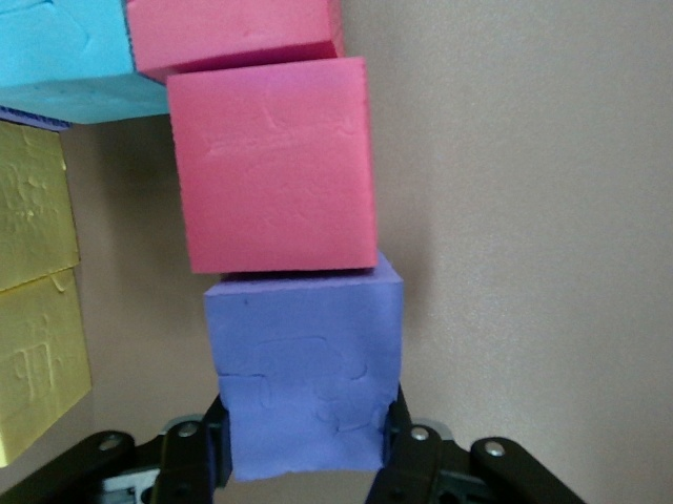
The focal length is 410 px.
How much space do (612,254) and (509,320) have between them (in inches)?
1.98

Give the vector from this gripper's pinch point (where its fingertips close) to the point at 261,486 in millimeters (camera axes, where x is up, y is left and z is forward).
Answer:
(-56, 30, 44)

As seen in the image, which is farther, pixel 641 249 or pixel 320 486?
pixel 320 486

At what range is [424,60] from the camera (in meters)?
0.16

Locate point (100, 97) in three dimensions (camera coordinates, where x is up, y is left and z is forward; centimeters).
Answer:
(5.6, 8.4, 14.3)

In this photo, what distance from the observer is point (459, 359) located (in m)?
0.18

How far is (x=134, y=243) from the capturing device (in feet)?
0.63

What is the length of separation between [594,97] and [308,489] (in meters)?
0.22

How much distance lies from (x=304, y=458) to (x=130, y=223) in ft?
0.43

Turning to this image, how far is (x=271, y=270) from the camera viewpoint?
0.13 meters

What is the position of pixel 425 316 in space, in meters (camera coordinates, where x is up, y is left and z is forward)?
(-0.027, -0.038, 0.183)

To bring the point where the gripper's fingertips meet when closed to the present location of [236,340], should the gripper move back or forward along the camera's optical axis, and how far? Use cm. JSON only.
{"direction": "back", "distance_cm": 4.2}

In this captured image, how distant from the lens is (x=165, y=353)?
7.87 inches

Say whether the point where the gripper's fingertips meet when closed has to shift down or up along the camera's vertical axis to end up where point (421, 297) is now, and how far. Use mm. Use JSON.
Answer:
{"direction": "up", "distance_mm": 44}

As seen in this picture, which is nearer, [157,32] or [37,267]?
[157,32]

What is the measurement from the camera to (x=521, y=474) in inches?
3.83

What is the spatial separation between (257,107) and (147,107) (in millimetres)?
71

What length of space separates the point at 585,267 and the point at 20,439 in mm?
239

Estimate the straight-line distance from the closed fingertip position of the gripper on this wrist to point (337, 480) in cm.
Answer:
6.4

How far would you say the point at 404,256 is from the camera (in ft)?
0.59

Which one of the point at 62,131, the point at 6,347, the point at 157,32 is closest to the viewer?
the point at 157,32

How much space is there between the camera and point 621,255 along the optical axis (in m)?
0.17

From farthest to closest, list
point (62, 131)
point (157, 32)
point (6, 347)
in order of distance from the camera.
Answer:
point (62, 131), point (6, 347), point (157, 32)

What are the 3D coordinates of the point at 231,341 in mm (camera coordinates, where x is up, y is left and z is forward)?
(-26, 32, 122)

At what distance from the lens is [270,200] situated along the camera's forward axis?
0.12 metres

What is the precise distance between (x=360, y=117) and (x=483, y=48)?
8.1 cm
